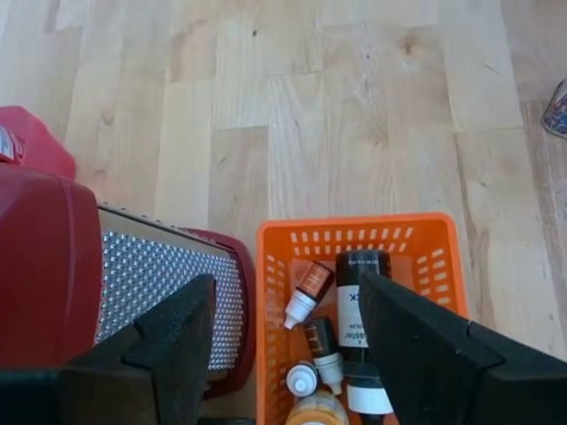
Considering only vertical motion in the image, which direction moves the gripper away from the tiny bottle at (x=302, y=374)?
up
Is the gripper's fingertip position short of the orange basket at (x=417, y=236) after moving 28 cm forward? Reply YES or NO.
NO
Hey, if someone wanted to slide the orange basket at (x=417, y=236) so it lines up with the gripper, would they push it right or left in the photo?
left
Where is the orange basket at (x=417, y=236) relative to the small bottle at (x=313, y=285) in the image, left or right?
right
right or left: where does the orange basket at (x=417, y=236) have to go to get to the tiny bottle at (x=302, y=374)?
left
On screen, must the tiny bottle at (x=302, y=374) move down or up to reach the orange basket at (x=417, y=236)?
up
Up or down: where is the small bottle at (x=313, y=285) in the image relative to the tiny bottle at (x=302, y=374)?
up
